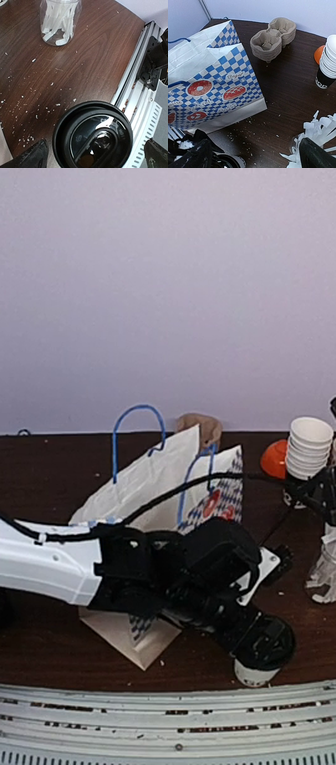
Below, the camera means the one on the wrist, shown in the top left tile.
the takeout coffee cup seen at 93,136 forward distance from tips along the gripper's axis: 1.2 centimeters.
